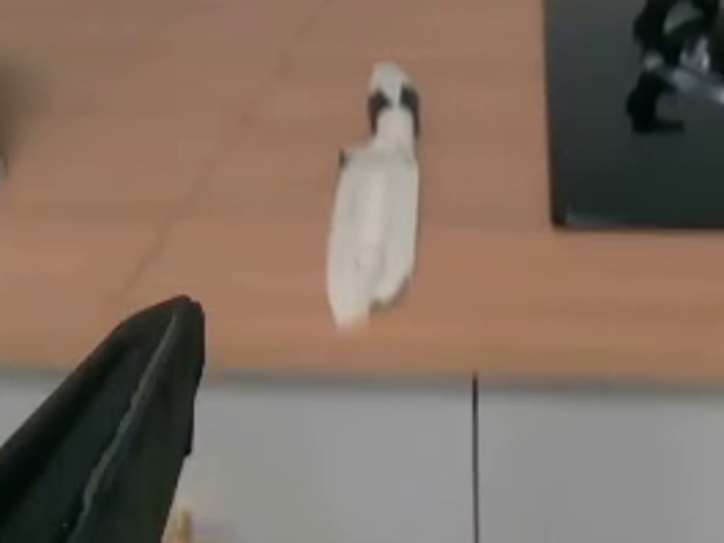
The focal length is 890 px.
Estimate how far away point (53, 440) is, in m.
0.092
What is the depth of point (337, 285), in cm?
40.5
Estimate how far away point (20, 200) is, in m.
0.474
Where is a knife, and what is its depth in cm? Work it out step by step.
Position in the image: (375, 206)
Opposite edges: (335, 194), (420, 199)
Size in the image = √((420 - 335)² + (199 - 194)²) = 85 px
True size ≈ 4.3 cm
Distance from the camera = focal length × true size / size in the image = 890 × 4.3 / 85 = 45.0 cm
